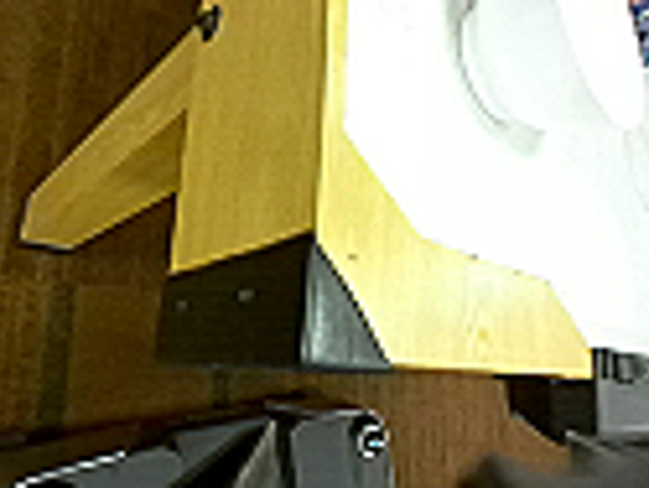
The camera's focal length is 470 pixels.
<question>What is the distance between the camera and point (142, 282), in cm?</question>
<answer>Approx. 93.8 cm</answer>
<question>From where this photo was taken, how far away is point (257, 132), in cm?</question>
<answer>Approx. 24.0 cm</answer>
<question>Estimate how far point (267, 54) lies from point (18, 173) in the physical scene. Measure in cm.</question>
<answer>Approx. 77.0 cm</answer>
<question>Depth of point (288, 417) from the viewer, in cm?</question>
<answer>Approx. 83.5 cm</answer>
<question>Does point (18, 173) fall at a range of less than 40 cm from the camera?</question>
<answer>No</answer>
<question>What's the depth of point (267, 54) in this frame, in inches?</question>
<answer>Approx. 9.9 in</answer>
